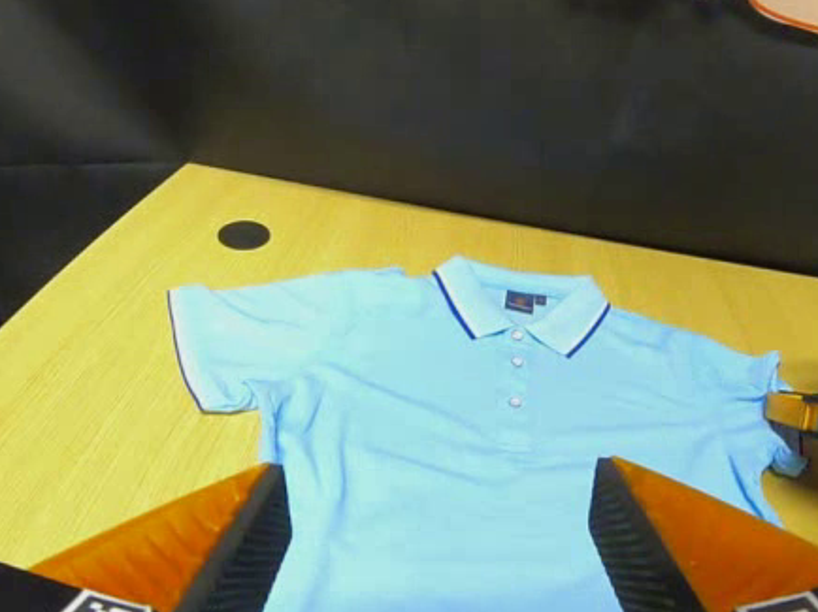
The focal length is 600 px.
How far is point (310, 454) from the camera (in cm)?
35.5
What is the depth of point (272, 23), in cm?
55.4
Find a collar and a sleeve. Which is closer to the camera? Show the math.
Collar: pixel (472, 283), depth ≈ 53.2 cm
Sleeve: pixel (253, 330), depth ≈ 45.1 cm
Depths: 45.1 < 53.2
Closer: sleeve
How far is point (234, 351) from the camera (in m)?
0.427
